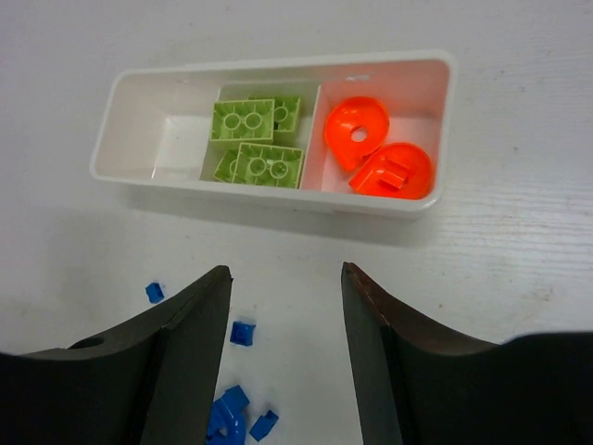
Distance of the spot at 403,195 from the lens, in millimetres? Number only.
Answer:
246
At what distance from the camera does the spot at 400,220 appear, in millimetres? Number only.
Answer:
261
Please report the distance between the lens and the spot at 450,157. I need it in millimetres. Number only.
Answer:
258
